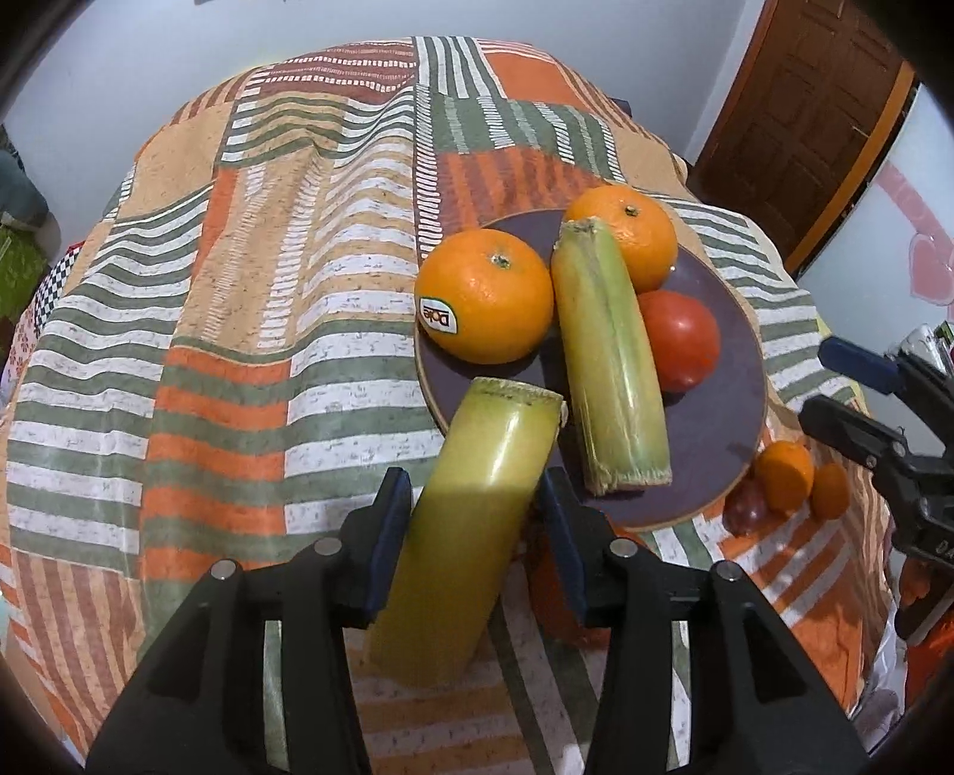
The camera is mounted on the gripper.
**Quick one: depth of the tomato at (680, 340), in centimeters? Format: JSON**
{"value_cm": 13.8}

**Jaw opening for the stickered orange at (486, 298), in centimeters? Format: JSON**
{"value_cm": 5.7}

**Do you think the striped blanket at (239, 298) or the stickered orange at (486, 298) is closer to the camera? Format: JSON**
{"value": "stickered orange"}

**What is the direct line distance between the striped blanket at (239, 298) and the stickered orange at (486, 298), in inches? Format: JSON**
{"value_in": 5.5}

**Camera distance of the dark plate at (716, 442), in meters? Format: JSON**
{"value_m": 0.152}

